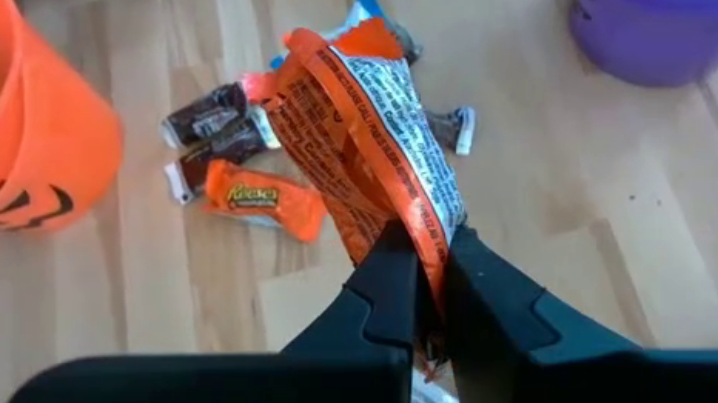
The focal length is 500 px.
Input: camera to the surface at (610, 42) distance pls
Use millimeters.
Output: 287 millimetres
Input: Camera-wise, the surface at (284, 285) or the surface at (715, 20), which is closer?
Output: the surface at (715, 20)
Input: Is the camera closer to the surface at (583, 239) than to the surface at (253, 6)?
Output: yes
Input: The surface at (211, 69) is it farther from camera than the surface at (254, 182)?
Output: yes
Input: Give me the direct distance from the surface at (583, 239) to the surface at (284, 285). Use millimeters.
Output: 185 millimetres
